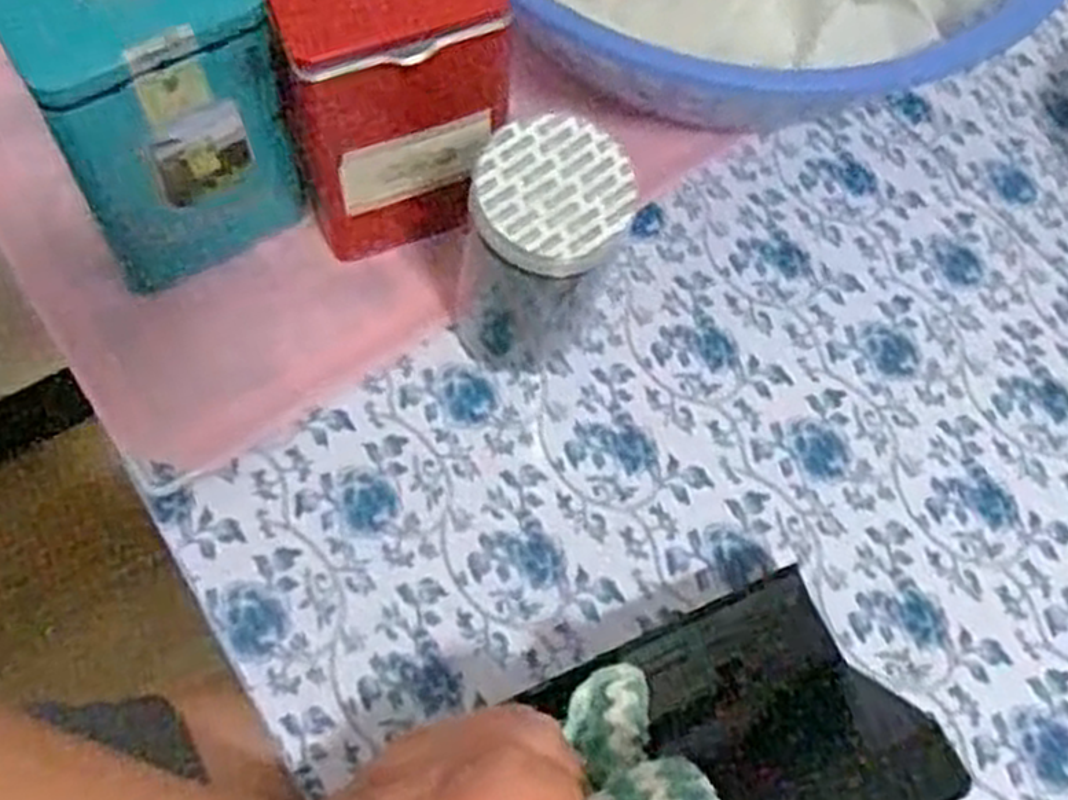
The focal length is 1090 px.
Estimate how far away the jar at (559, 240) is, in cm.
42.3
